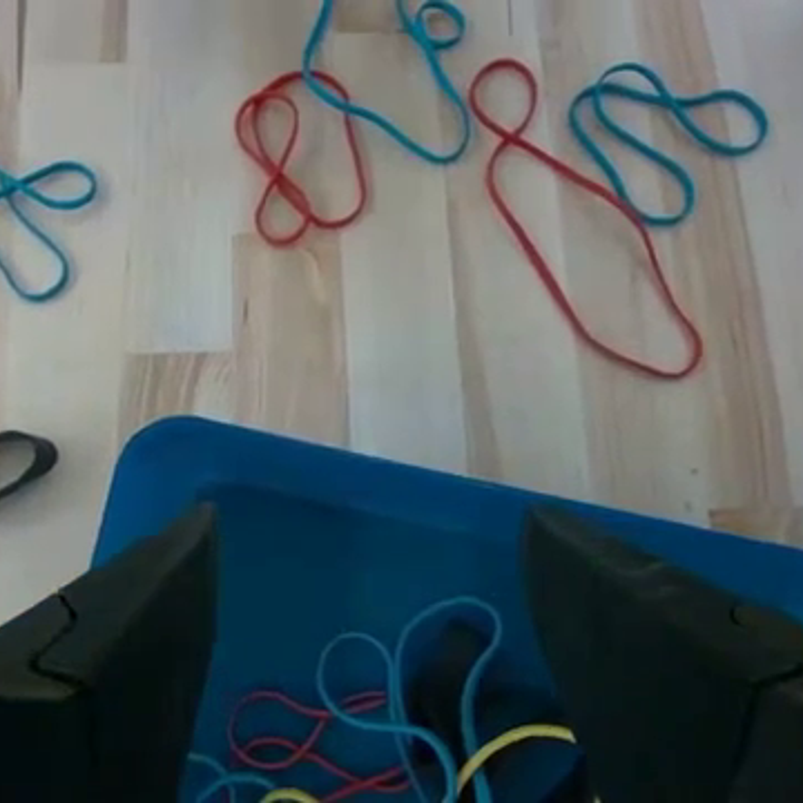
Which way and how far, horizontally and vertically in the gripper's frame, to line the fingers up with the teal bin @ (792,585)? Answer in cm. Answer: Right: 14.8 centimeters, down: 7.9 centimeters.
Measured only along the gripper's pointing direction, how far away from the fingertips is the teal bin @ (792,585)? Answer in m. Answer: About 0.104 meters.
